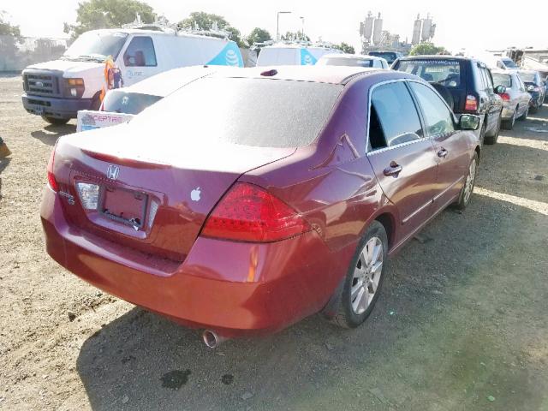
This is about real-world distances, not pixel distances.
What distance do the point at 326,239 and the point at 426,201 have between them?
1818 millimetres

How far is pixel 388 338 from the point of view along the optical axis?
2.98m

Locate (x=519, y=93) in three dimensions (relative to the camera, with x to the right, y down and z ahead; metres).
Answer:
(6.93, -3.15, 12.80)

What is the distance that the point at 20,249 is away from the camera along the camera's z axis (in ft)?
13.3

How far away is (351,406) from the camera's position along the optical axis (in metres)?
2.41

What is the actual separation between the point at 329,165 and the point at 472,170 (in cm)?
373

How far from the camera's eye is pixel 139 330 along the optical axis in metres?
3.00

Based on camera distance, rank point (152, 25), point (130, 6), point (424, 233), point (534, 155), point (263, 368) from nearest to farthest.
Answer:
1. point (263, 368)
2. point (424, 233)
3. point (534, 155)
4. point (152, 25)
5. point (130, 6)

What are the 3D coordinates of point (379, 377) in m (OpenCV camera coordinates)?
(0.61, 0.99, 2.62)

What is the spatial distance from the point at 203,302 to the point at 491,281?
2.73m

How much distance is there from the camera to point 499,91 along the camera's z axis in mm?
9570

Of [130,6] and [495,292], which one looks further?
[130,6]

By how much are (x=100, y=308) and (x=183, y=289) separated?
1.38m

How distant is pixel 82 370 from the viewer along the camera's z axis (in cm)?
262

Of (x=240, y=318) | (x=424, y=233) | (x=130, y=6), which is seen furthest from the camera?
(x=130, y=6)

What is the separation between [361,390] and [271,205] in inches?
47.7

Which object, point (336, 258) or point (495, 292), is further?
point (495, 292)

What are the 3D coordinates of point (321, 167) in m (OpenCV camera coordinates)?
(0.25, -0.20, 2.41)

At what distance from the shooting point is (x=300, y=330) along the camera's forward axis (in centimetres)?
305

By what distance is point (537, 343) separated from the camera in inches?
117

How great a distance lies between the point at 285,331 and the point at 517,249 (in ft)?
9.06

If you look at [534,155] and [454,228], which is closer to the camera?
[454,228]

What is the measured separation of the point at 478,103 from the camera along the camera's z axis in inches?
309
